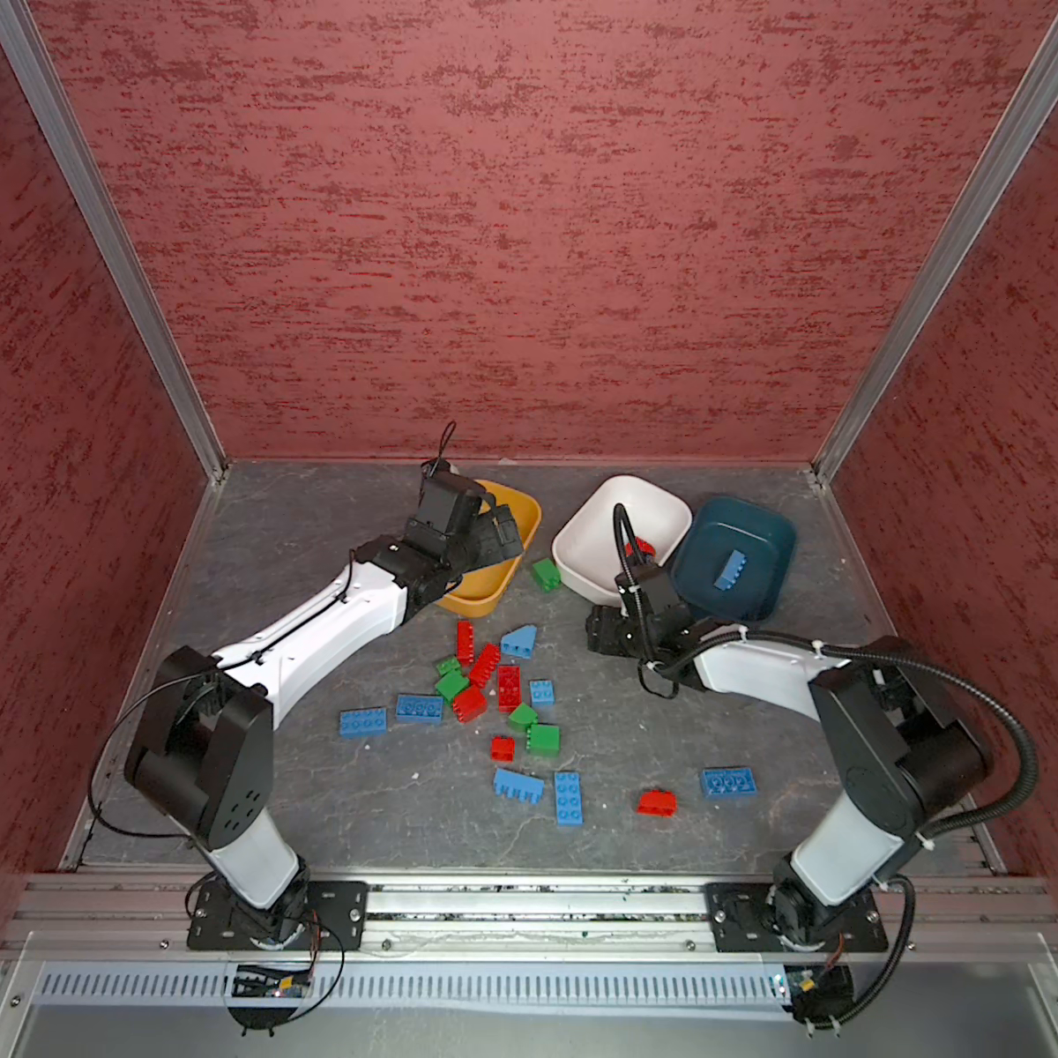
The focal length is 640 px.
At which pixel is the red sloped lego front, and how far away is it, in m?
(662, 803), 0.837 m
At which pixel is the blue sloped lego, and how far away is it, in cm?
(521, 643), 97.0 cm
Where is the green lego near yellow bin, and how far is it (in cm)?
(546, 573), 105.1 cm
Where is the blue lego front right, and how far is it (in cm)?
(718, 783), 84.4 cm
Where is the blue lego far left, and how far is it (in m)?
(353, 722), 0.901 m
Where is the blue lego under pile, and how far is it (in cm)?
(413, 708), 91.2 cm
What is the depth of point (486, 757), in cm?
88.4
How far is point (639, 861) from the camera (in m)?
0.805
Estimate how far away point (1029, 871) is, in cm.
80.8
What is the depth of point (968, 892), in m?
0.792
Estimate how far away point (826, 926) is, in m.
0.685
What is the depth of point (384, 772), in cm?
87.4
